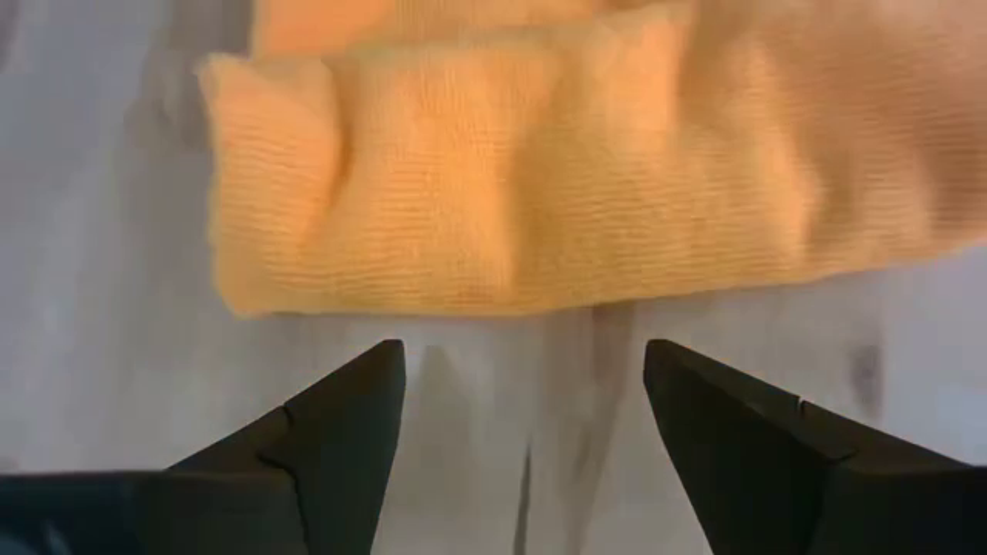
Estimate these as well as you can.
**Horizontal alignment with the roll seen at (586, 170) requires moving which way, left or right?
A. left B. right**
B

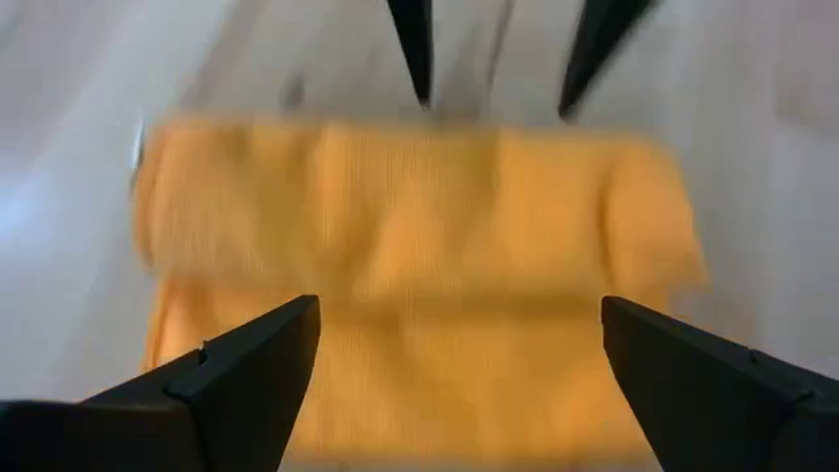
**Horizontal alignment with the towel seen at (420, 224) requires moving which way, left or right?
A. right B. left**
B

